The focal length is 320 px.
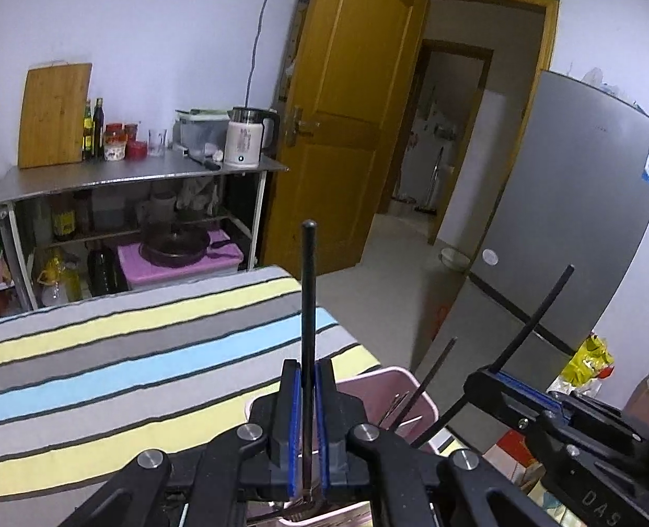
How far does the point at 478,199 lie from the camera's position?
2639 millimetres

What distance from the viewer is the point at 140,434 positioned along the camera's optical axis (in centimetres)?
27.4

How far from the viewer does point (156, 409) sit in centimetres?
30.9

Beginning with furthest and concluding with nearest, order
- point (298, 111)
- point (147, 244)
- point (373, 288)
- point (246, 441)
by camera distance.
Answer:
point (373, 288) → point (298, 111) → point (147, 244) → point (246, 441)

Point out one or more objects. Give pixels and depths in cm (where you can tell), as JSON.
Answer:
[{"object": "black-handled utensil", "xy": [309, 286]}, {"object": "pink basket", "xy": [400, 383], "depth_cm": 27.2}, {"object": "striped cloth", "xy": [79, 380], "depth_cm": 29.9}, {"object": "wooden door", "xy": [345, 129], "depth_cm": 156.5}, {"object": "steel shelf", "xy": [141, 176], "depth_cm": 94.6}]

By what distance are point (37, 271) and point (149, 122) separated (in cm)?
84.2

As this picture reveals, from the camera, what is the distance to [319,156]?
154.3 centimetres

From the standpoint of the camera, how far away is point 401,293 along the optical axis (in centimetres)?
209.3

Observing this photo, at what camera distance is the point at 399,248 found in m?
2.76

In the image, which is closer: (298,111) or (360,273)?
(298,111)

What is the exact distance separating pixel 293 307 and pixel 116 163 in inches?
40.76

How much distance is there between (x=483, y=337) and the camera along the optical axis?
103.6 cm

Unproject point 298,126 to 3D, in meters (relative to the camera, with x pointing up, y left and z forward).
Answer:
(0.625, 0.114, 1.359)

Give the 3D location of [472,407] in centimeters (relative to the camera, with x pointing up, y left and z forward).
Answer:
(-57.1, -60.6, 110.6)

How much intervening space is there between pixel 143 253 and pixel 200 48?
39.46 inches

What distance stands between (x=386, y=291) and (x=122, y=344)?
1828 mm

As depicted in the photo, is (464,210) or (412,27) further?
(464,210)

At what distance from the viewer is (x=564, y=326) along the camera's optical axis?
2.611 ft
